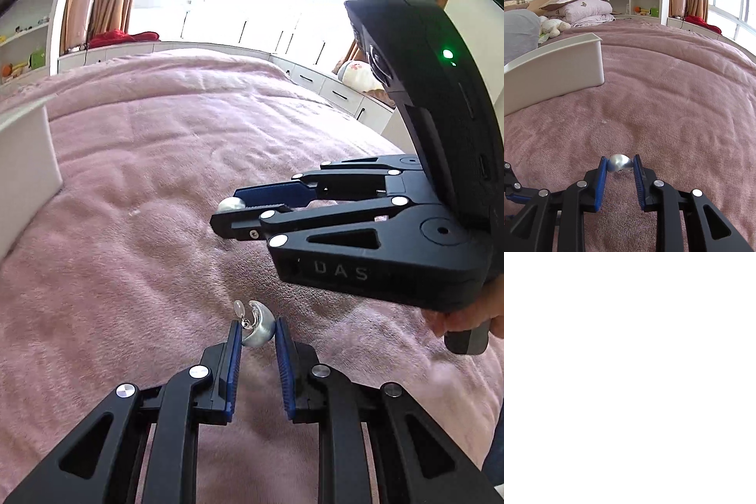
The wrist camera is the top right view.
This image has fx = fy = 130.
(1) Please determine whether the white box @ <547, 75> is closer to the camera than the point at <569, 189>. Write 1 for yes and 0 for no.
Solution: 0
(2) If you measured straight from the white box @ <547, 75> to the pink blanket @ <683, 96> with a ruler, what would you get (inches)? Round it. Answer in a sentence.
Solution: The actual distance between the white box @ <547, 75> and the pink blanket @ <683, 96> is close to 10in.
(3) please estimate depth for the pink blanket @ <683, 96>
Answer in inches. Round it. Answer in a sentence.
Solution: Along the camera's viewing axis, the pink blanket @ <683, 96> is 9in out.
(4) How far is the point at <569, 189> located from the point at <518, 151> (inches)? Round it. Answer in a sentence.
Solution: A straight line from the point at <569, 189> to the point at <518, 151> would be 6in long.
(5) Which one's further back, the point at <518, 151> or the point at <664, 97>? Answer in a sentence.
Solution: Between the point at <664, 97> and the point at <518, 151>, the one that lies farther from the camera is the point at <664, 97>.
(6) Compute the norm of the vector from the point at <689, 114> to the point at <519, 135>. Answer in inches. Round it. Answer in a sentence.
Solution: The point at <689, 114> and the point at <519, 135> sit about 11in from each other.
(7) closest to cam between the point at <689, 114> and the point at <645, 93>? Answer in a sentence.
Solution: Of the point at <689, 114> and the point at <645, 93>, the one in front from the camera's view is the point at <689, 114>.
